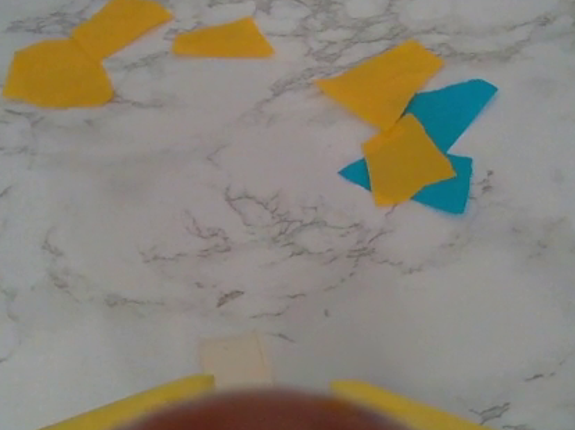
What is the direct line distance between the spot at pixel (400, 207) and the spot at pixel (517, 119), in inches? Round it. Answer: It's about 4 inches.
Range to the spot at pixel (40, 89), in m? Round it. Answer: I'd estimate 0.34 meters.
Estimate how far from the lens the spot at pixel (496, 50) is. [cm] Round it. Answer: The depth is 35 centimeters.
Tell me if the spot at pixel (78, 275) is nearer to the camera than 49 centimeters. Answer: Yep
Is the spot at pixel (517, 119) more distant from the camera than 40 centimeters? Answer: Nope
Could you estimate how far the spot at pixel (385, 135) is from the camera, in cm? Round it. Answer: Somewhere near 32 centimeters.
